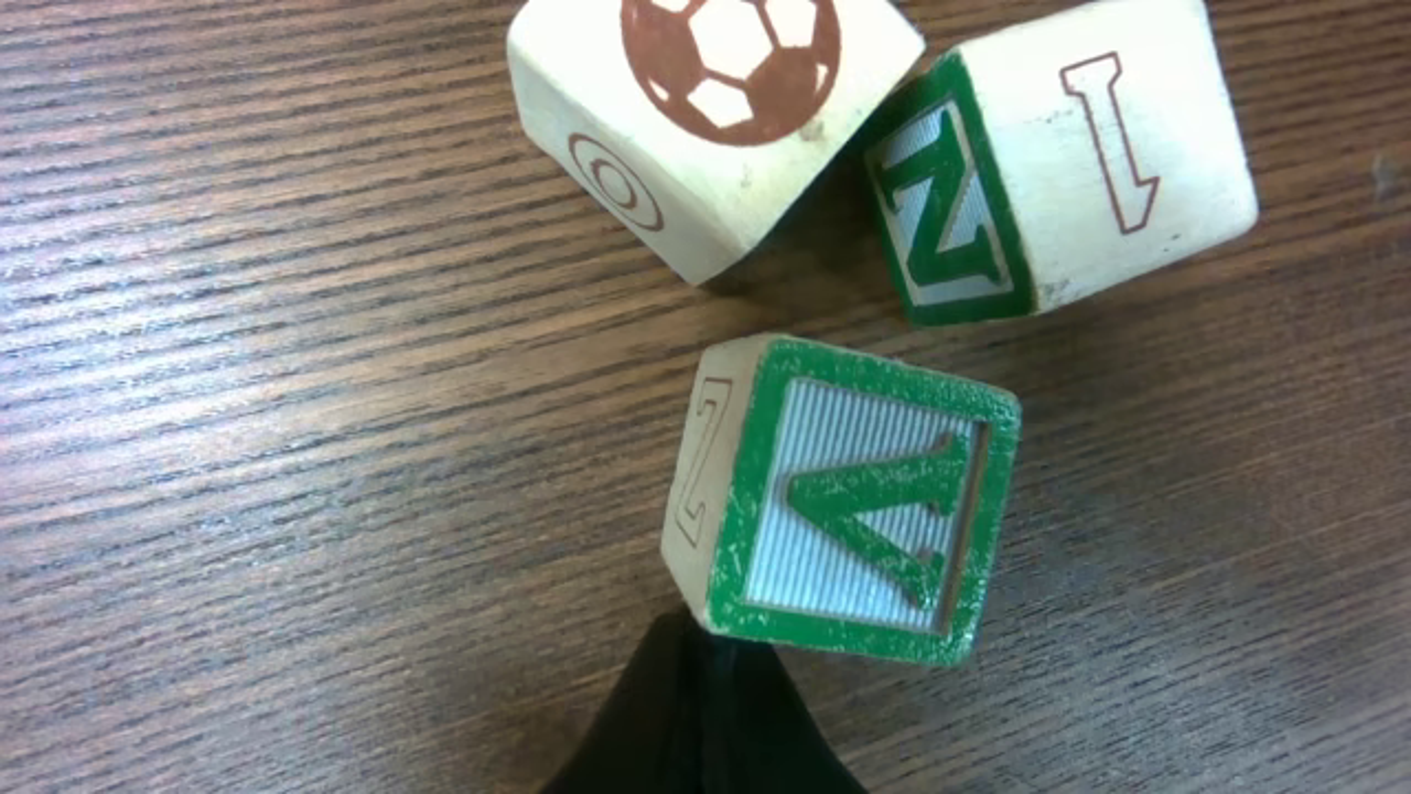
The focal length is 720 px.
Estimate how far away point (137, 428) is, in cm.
8.7
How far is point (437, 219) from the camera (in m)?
0.09
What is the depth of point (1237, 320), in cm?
11.6
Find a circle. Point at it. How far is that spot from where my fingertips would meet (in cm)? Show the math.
Where the fingertips would meet: at (699, 652), depth ≈ 9.5 cm
Circle: at (733, 58), depth ≈ 6.9 cm
Forward = object depth - fingertip depth = 6.9 - 9.5 = -2.6 cm
Right of the fingertips ≈ 0.3 cm
Down from the fingertips ≈ -6.7 cm
Straight-line distance = sqrt(forward^2 + right^2 + down^2) = sqrt((-2.6)^2 + 0.3^2 + (-6.7)^2) = 7.2 cm
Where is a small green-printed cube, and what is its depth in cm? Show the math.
Pixel: (834, 506)
Edge pixels: (808, 646), (866, 357)
Span in pixels = sqrt((866 - 808)^2 + (646 - 357)^2) = 295 px
True span ≈ 3.1 cm
Depth = focal length * true span / span in pixels = 720 * 3.1 / 295 = 7.6 cm
